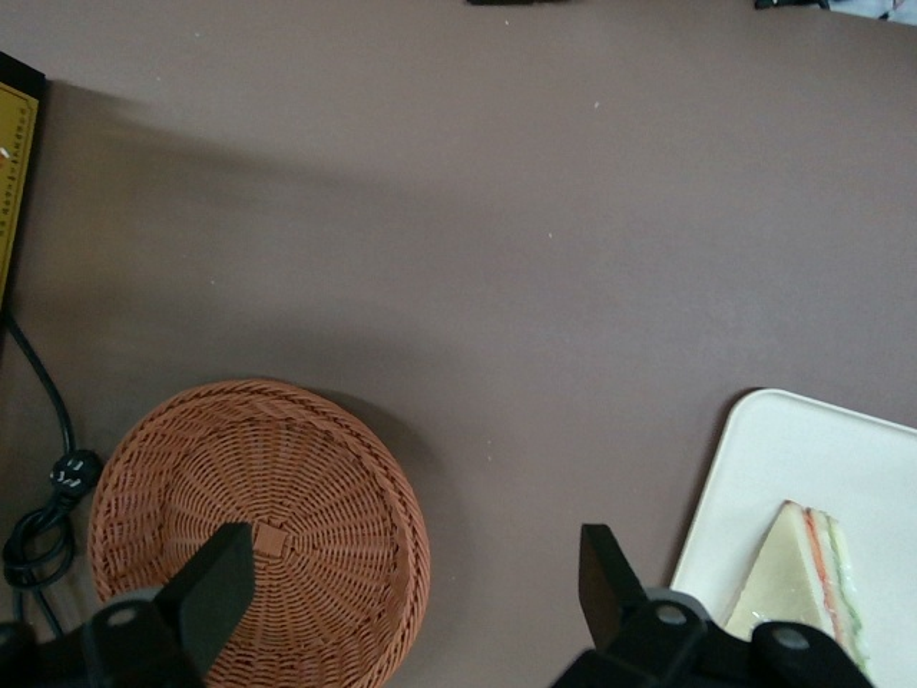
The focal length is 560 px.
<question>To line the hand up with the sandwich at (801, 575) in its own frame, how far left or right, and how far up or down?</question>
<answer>288 millimeters right; 174 millimeters down</answer>
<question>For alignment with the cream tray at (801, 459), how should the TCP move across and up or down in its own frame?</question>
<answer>295 millimeters right; 85 millimeters down</answer>
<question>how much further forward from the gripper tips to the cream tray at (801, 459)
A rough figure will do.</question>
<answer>roughly 282 millimeters</answer>
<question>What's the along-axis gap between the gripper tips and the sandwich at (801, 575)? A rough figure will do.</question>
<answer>roughly 256 millimeters</answer>
